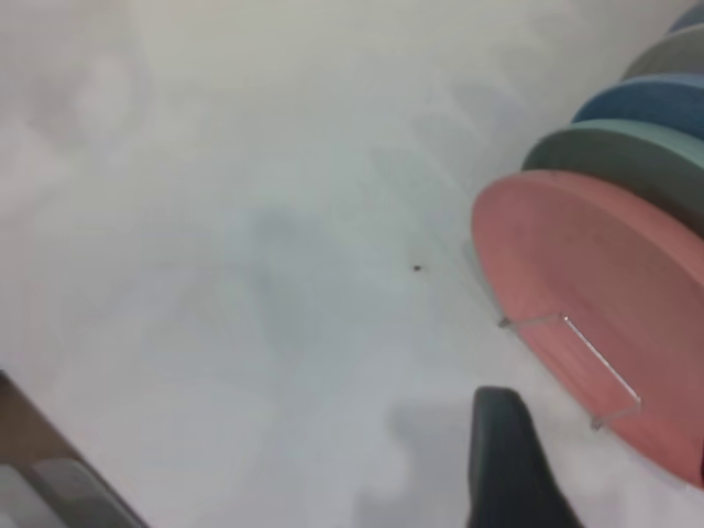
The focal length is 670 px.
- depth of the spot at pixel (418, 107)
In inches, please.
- 18.9 in
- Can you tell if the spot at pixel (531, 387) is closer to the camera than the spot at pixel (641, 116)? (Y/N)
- N
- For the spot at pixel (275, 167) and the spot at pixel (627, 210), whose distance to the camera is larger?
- the spot at pixel (275, 167)
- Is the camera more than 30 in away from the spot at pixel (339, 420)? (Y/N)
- N
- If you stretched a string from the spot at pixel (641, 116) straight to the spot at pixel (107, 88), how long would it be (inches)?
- 14.8 in
